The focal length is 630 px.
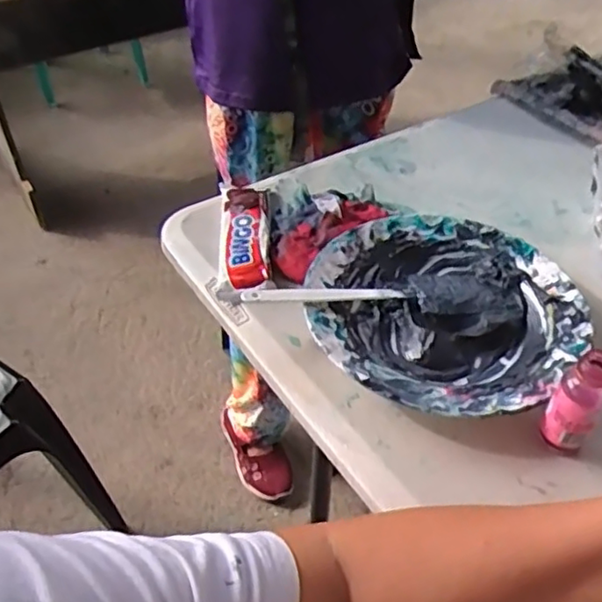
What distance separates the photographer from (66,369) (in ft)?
4.238

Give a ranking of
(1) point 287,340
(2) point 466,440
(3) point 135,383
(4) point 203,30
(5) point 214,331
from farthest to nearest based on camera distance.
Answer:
(5) point 214,331 > (3) point 135,383 > (4) point 203,30 > (1) point 287,340 > (2) point 466,440

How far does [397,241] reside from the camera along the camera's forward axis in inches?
22.50

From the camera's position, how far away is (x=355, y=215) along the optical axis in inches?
23.82

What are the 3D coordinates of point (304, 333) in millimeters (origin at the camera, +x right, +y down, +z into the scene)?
(3, 26, 509)

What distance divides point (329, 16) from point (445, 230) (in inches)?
13.68

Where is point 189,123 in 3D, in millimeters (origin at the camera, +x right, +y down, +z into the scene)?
(-343, -549, 1958)

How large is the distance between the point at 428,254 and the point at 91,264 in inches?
46.19

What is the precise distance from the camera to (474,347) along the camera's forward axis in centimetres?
49.9

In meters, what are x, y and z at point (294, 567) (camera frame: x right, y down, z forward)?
(-0.003, 0.137, 0.326)

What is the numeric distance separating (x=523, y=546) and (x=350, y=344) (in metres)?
0.191

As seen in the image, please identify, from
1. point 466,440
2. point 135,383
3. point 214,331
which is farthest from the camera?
point 214,331

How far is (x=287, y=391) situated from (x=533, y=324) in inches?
8.16

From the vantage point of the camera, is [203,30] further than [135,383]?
No

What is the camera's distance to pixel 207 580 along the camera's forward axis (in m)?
0.292

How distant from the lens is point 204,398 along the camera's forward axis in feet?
4.277

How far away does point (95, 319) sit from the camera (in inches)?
59.39

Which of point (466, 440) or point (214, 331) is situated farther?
point (214, 331)

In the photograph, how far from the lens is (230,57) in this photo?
83.7 centimetres

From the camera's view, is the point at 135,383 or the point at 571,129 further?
the point at 135,383

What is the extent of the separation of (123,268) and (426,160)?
1.048 metres

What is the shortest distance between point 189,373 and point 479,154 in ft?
2.646

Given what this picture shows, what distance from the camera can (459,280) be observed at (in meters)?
0.545
